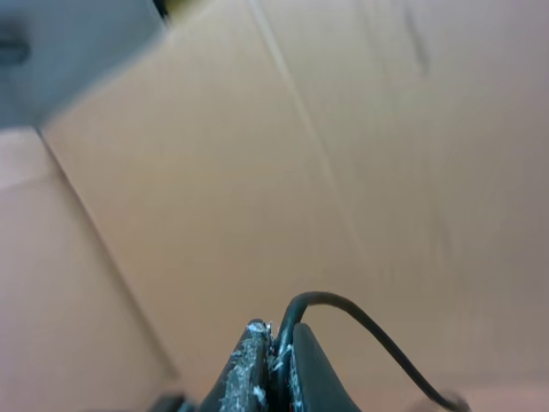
[INFO] the spot at pixel <260, 299> distance to camera: 777 mm
[INFO] the spot at pixel <440, 238> distance to camera: 543 mm
[INFO] the spot at pixel <410, 244> distance to camera: 570 mm
[INFO] the spot at pixel <1, 60> distance to camera: 2662 mm
[INFO] the spot at pixel <9, 90> distance to camera: 2752 mm
[INFO] the spot at pixel <18, 236> distance to camera: 899 mm
[INFO] the spot at pixel <73, 48> camera distance: 2363 mm
